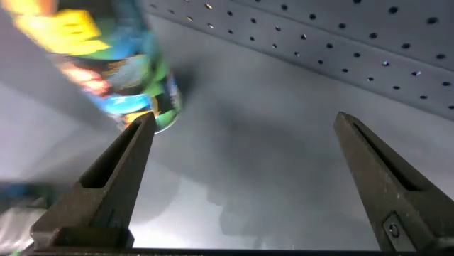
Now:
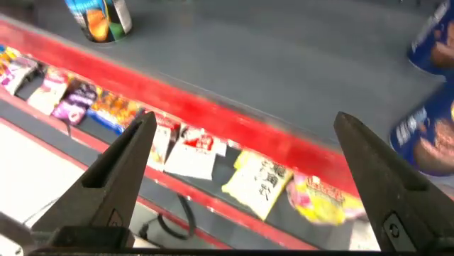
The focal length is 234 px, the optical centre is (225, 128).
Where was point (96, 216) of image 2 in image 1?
on the gripper
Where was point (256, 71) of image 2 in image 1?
out of view
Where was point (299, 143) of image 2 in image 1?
out of view
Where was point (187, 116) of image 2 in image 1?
out of view
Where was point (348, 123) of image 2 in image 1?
on the gripper
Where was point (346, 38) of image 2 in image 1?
hidden
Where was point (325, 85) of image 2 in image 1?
out of view
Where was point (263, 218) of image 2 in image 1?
out of view
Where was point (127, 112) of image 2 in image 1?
hidden
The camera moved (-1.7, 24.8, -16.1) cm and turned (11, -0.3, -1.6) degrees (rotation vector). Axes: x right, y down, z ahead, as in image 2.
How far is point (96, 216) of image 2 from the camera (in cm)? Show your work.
Same point in image 1: it moves with the camera, so can't triangulate
Estimated depth ≈ 6.7 cm
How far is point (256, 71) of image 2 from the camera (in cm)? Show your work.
Same point in image 1: out of view, so can't triangulate
Estimated depth ≈ 28.6 cm
